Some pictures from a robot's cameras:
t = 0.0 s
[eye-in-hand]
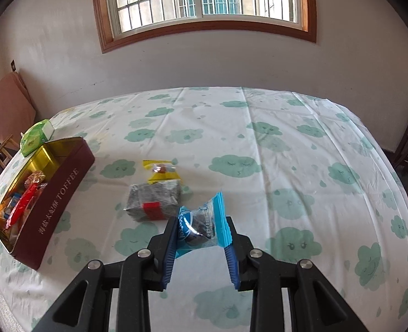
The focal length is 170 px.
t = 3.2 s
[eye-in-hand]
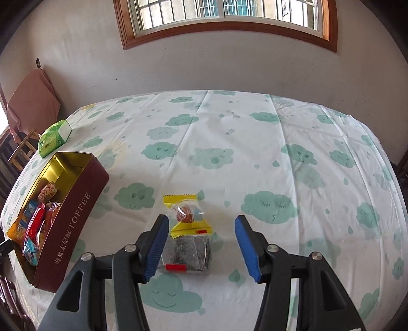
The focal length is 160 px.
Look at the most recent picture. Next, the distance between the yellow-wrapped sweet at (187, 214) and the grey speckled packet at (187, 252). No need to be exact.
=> approx 4 cm
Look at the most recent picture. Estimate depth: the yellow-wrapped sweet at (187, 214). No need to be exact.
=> Roughly 15 cm from the viewpoint.
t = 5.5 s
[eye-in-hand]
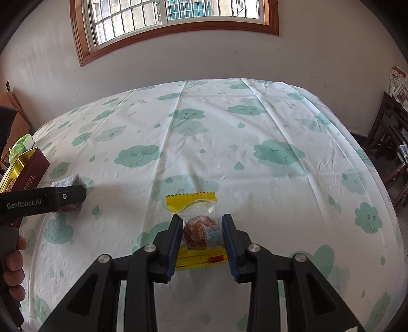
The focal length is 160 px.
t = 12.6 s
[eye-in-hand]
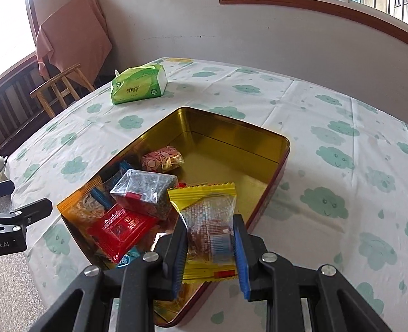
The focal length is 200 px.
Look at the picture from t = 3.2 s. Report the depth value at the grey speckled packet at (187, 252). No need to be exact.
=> Estimated at 13 cm.
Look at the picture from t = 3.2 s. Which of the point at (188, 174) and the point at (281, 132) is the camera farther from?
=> The point at (281, 132).
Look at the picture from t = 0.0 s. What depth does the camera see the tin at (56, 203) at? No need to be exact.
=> 17 cm from the camera.
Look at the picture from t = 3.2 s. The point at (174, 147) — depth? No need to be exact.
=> 26 cm or so.
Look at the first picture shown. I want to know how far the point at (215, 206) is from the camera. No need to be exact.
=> Maybe 11 cm.
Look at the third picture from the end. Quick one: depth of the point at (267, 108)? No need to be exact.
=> Maybe 32 cm.
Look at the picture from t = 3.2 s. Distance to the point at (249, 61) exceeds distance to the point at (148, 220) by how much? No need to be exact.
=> by 59 cm
